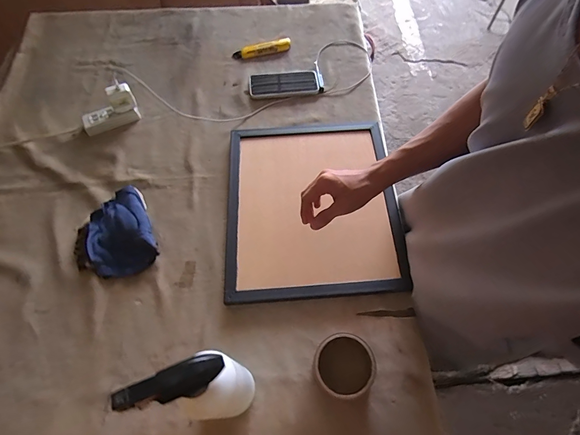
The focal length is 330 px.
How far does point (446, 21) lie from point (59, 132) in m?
2.425

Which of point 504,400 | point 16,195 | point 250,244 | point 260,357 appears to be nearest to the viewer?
point 260,357

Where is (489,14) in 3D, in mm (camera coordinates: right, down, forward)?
(1362, -1384, 2180)

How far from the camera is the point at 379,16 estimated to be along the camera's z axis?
2198 millimetres

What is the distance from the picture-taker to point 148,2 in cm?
170.6

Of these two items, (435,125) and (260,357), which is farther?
(260,357)

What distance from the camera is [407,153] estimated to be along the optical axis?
45.6 centimetres

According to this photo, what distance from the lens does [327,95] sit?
0.773m

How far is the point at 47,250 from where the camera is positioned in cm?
61.9

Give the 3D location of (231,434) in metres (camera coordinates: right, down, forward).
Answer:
(-0.080, 0.304, 0.471)

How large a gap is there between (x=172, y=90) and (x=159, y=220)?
33.8 cm

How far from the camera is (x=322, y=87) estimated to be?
78.1 centimetres

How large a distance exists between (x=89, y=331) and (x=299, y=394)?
0.346 meters

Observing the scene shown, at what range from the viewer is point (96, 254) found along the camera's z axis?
59.7cm

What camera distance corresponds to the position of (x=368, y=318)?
0.534 meters

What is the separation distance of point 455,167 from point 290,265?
1.100 feet

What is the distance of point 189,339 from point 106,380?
12.6 centimetres

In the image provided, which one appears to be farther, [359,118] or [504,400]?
[504,400]

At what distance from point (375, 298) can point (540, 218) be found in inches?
15.25

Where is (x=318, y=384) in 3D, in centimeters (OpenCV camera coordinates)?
(4.3, 25.0, 49.5)

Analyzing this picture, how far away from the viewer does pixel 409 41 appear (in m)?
2.093

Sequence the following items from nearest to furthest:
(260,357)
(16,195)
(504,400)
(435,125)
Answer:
(435,125) < (260,357) < (16,195) < (504,400)

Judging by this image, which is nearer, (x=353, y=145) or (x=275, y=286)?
(x=275, y=286)
